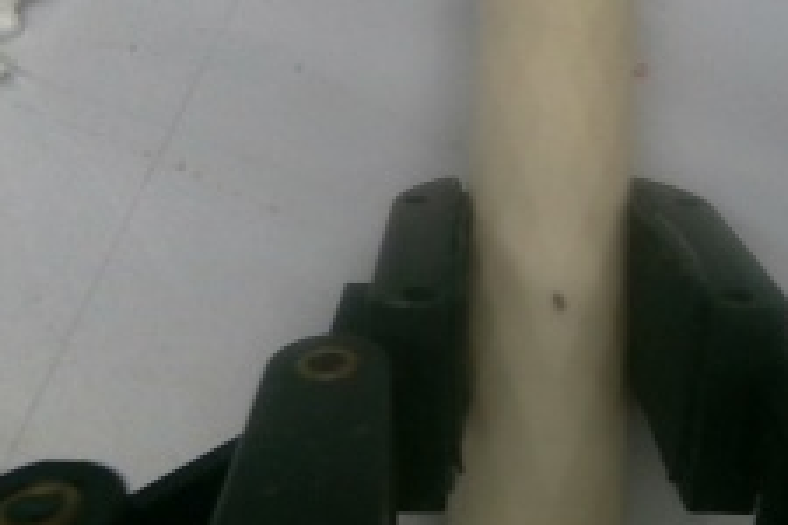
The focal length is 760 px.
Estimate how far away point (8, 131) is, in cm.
11.8
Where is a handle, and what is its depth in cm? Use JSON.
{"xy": [548, 99], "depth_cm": 9.3}
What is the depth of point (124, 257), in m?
0.112
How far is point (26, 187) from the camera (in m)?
0.115
